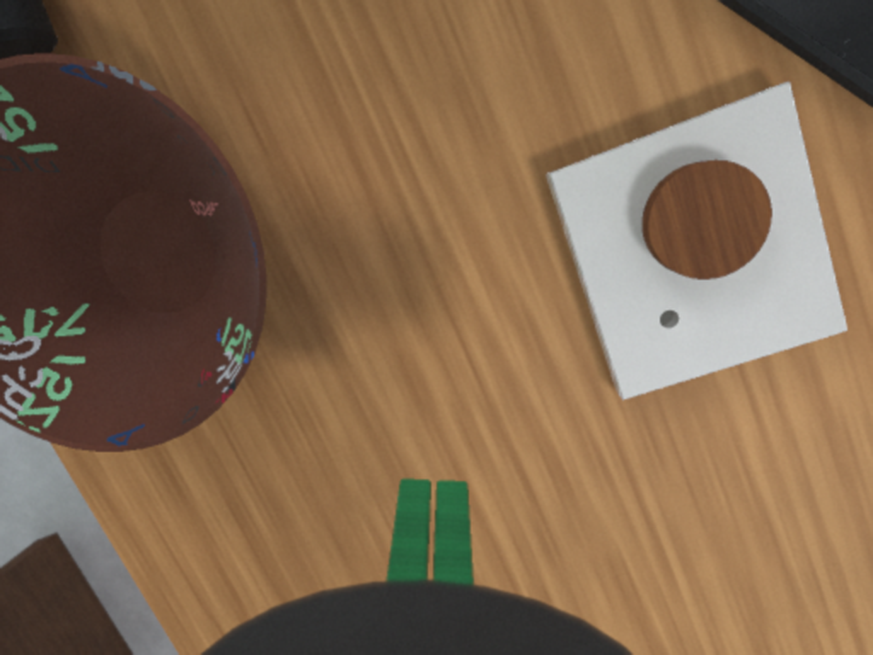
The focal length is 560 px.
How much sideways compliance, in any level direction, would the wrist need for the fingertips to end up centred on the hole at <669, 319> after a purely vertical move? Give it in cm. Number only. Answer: 7
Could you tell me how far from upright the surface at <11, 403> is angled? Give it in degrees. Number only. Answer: 30
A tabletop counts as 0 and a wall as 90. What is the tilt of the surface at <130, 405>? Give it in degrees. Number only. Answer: 53
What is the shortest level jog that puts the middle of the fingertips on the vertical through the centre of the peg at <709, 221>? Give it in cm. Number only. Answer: 9
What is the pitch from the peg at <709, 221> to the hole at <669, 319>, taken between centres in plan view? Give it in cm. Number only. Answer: 3
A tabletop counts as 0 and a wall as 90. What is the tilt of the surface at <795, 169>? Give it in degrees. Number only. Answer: 0
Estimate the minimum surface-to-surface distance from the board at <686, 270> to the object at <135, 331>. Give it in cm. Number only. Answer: 7
